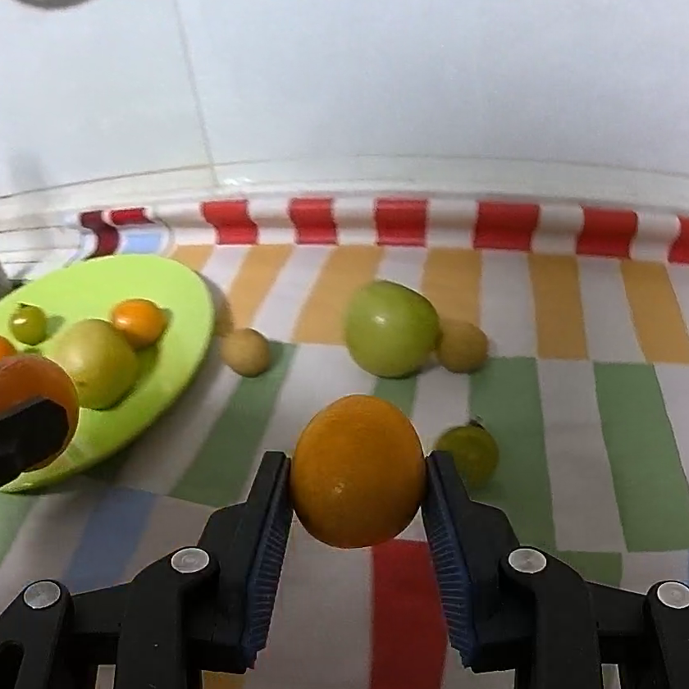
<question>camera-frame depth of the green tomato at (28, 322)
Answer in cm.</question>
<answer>29.8 cm.</answer>
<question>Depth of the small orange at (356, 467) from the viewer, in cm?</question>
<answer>10.4 cm.</answer>
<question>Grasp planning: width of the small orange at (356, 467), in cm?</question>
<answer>3.0 cm.</answer>
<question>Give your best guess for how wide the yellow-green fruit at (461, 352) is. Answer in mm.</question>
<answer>26 mm.</answer>
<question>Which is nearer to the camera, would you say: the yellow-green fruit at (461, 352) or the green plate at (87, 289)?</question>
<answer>The yellow-green fruit.</answer>
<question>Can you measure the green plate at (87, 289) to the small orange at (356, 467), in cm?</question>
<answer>32.3 cm.</answer>
